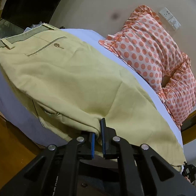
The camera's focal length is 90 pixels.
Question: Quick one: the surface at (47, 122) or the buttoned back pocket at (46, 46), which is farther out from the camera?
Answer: buttoned back pocket at (46, 46)

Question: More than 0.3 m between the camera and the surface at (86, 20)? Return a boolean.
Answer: True

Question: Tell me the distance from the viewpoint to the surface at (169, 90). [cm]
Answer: 50.6

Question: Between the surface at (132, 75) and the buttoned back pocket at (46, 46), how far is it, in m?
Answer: 0.268

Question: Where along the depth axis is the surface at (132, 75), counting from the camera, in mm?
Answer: 293

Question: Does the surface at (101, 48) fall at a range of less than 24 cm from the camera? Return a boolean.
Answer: False

